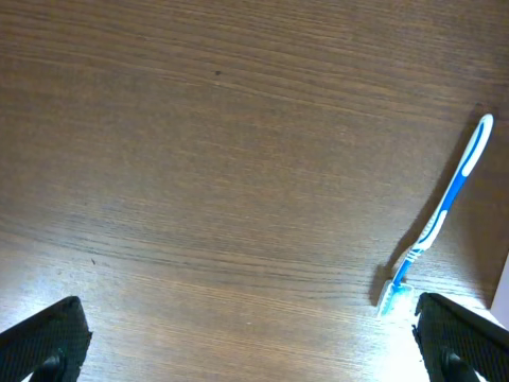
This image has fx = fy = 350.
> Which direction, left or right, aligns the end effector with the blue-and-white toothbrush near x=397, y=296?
I'm going with right.
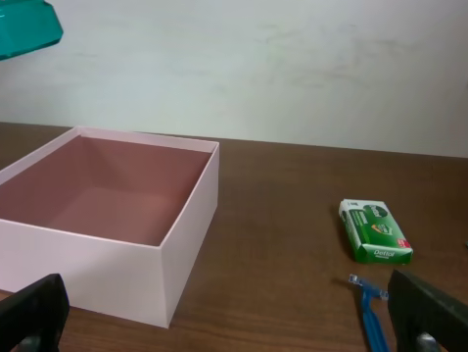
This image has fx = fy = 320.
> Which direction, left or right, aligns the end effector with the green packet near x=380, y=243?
I'm going with right.
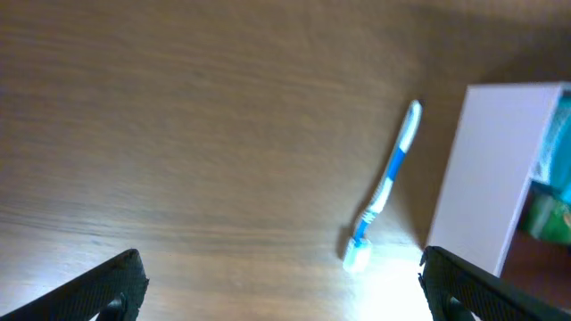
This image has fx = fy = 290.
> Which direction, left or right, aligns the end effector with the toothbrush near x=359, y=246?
I'm going with right.
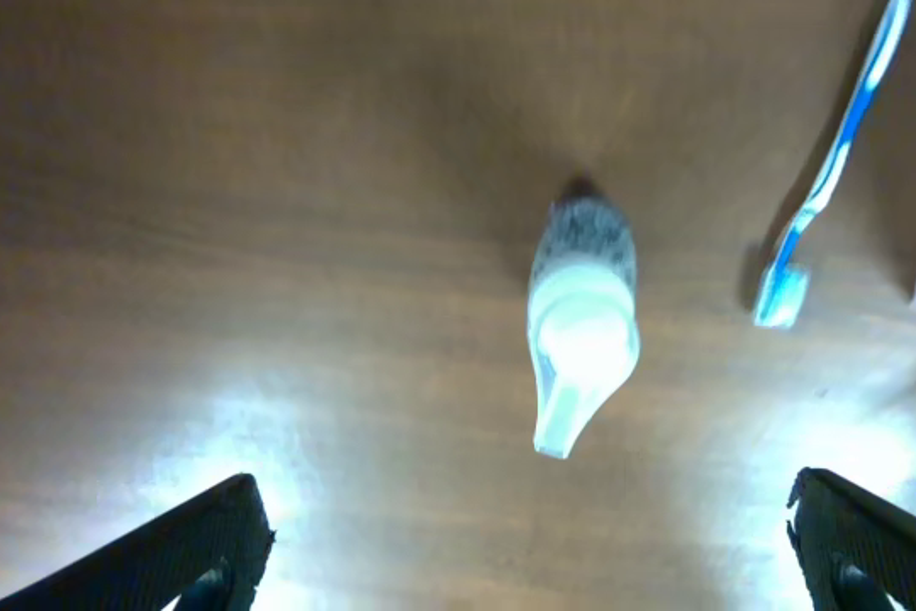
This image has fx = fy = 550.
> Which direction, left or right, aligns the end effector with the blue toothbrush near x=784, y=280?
I'm going with right.
